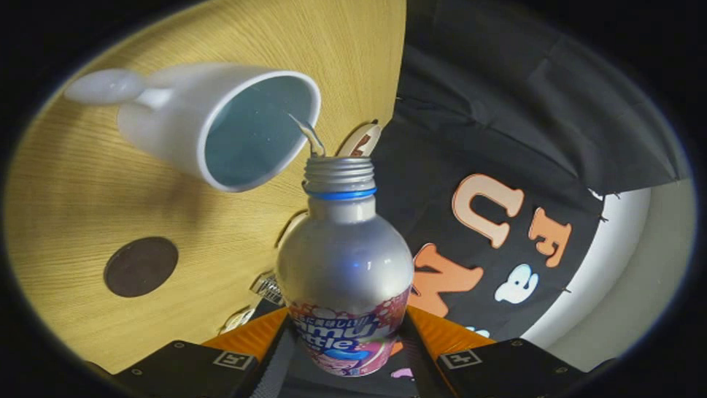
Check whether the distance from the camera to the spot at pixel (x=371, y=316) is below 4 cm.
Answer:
no
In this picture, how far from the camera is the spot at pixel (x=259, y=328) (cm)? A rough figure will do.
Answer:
about 10 cm
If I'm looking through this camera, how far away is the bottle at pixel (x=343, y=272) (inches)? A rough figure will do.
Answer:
about 3 in
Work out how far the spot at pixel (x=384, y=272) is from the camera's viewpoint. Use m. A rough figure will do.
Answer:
about 0.09 m
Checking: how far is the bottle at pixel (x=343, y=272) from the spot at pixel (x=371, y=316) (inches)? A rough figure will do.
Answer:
about 1 in
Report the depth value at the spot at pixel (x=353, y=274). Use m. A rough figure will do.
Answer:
about 0.09 m
